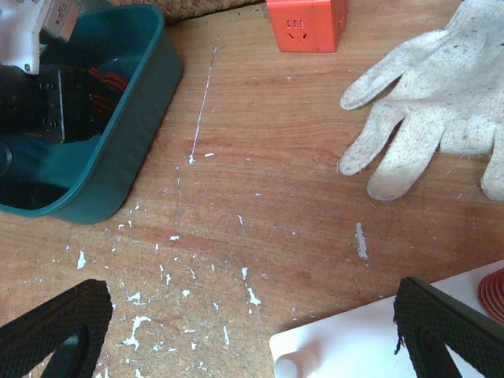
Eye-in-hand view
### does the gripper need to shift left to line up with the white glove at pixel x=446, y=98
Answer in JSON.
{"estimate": false}

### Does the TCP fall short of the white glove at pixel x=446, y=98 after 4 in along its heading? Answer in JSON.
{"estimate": true}

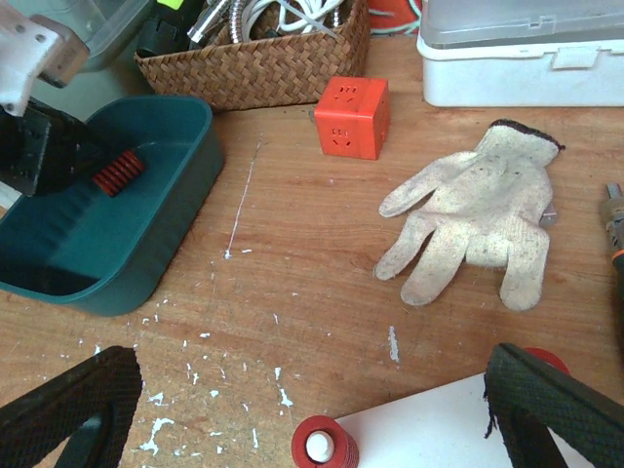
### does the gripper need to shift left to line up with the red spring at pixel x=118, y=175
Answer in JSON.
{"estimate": true}

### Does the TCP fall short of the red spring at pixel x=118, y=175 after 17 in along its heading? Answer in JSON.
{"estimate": false}

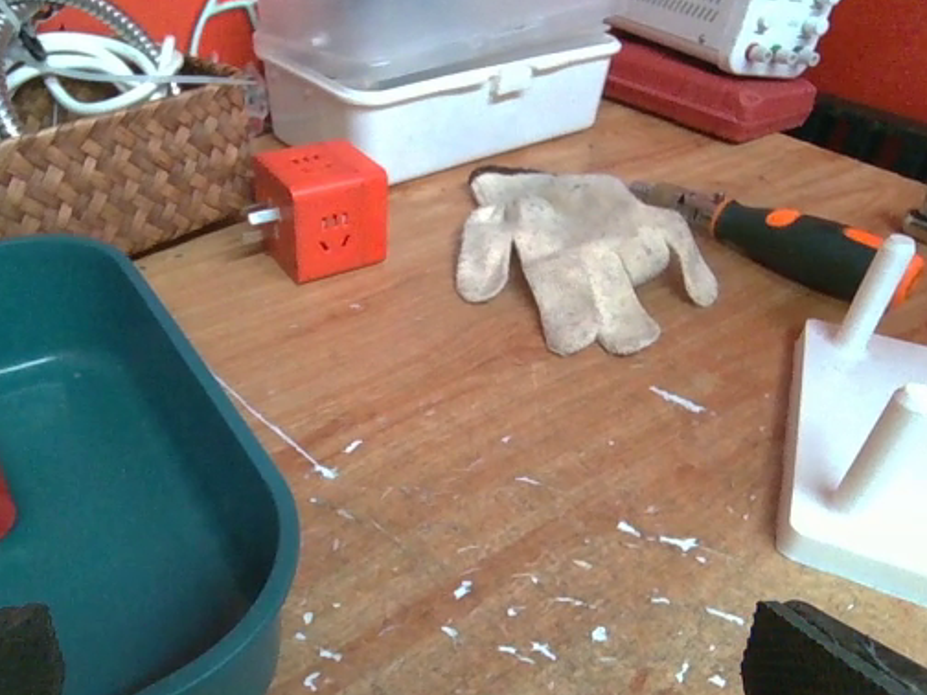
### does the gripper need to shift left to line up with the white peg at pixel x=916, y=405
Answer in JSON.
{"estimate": false}

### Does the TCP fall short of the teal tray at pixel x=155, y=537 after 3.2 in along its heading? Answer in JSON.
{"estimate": true}

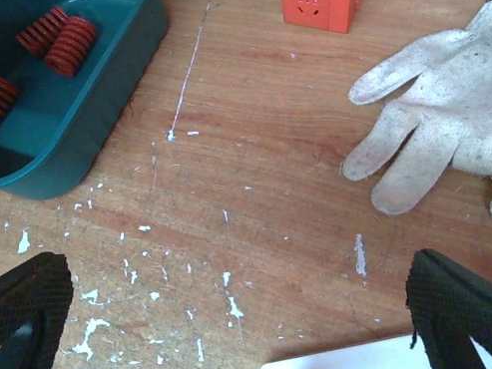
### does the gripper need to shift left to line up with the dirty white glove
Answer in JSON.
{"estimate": false}

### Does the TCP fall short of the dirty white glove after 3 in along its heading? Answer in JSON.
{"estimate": true}

